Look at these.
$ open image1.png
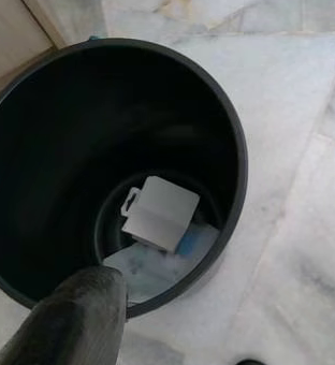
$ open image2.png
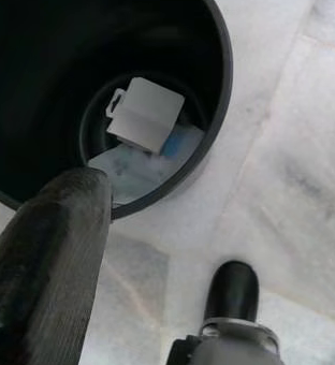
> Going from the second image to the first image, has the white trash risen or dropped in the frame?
dropped
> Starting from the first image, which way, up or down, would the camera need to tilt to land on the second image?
down
